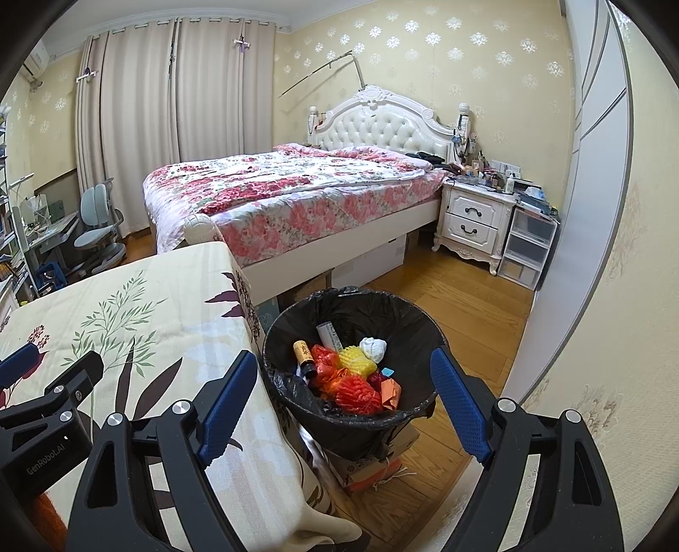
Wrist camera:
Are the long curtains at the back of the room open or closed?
Closed

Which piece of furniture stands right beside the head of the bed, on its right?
A white nightstand

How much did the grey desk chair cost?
Can't tell from the photo

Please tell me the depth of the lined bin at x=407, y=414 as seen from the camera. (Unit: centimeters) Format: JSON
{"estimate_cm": 25.6}

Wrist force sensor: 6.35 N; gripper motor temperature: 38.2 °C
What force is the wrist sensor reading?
The wrist force sensor reads 6.35 N.

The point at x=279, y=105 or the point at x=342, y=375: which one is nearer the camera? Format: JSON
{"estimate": "point at x=342, y=375"}

